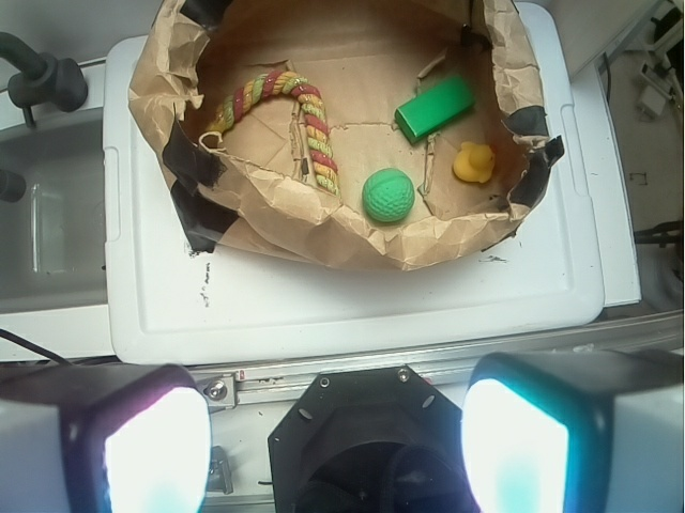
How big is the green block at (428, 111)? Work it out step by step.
Actual size ≈ 6.7 cm
Opposite edges: (400, 128), (469, 89)
Size in pixels = √((469 − 400)² + (128 − 89)²) = 79 px
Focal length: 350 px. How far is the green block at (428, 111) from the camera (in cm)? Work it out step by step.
Distance from the camera = focal length × actual size ÷ size in pixels = 350 × 6.7 ÷ 79 = 29.7 cm
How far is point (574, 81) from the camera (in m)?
0.293
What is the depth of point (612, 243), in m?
0.286
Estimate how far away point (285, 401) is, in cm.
29.0
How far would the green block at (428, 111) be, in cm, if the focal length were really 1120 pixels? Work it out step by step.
Distance from the camera = focal length × actual size ÷ size in pixels = 1120 × 6.7 ÷ 79 = 95.0 cm
